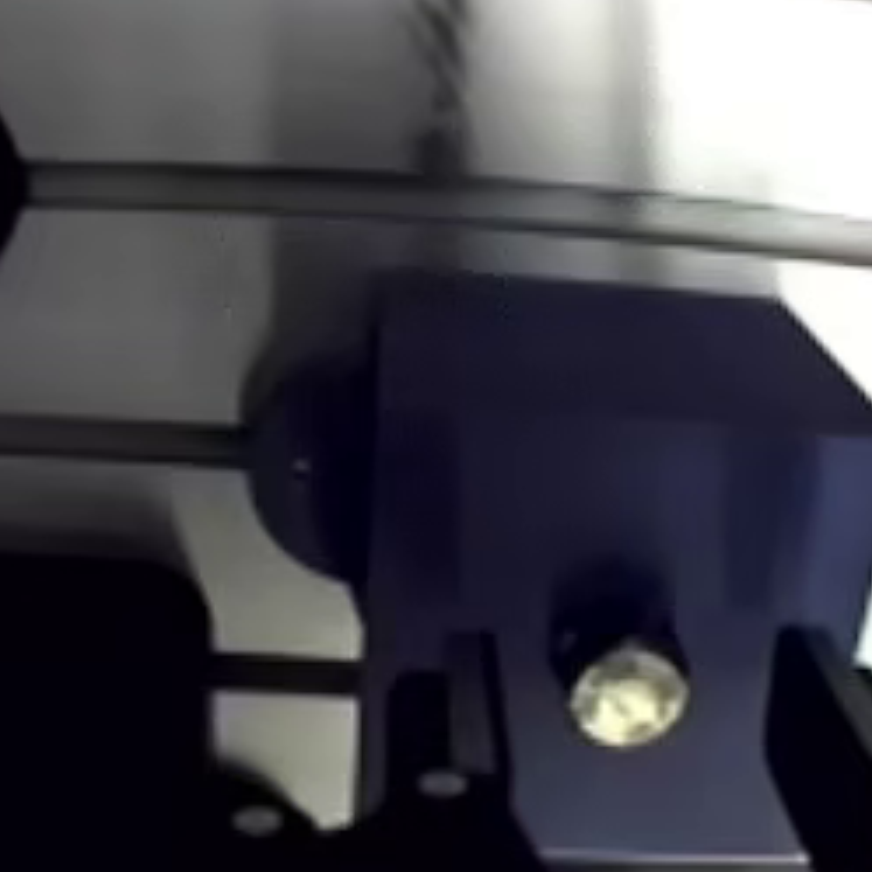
Estimate the small metallic bolt at pixel [628, 698]'s real width, not how big it looks in the image.
Approx. 1.6 centimeters.
